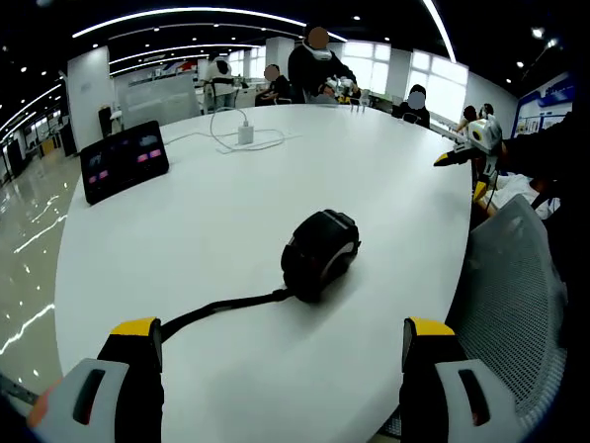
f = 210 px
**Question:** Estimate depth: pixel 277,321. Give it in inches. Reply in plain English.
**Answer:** About 7.9 inches.

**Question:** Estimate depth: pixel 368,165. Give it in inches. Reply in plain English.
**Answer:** About 21.8 inches.

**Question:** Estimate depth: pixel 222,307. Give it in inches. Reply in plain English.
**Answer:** About 7.8 inches.

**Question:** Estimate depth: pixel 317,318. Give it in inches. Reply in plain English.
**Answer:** About 8.2 inches.

